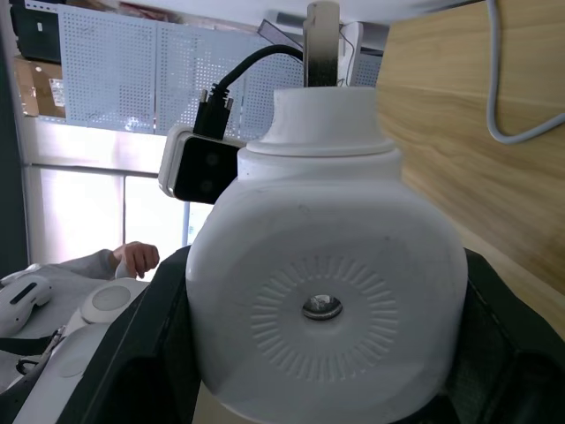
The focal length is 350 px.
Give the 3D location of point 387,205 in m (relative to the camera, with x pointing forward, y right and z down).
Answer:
(0.064, 0.019, -0.001)

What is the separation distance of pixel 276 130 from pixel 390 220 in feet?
0.096

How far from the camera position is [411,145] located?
551mm

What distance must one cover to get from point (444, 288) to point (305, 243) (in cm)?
2.9

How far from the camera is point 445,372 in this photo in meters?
0.074

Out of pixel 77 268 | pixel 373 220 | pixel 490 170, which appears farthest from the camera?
pixel 77 268

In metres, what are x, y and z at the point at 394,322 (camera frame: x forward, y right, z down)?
(0.070, 0.023, 0.022)

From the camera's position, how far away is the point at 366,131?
68 millimetres

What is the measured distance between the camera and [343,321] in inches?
2.81

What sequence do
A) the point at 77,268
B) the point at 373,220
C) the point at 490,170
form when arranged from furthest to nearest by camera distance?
the point at 77,268 → the point at 490,170 → the point at 373,220

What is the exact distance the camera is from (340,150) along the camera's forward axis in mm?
66

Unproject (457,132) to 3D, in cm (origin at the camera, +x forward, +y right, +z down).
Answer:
(44.1, 22.7, -10.3)

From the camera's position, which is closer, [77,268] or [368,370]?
[368,370]

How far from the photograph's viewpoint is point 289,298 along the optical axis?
7.0 cm

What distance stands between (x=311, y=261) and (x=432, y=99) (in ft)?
1.713

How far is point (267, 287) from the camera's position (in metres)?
0.068

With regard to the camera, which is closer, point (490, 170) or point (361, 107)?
point (361, 107)

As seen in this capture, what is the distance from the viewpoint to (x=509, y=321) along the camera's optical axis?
0.061 metres

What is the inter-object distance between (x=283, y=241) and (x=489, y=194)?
389 mm

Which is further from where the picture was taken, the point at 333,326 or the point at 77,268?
the point at 77,268

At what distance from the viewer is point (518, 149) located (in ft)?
1.133
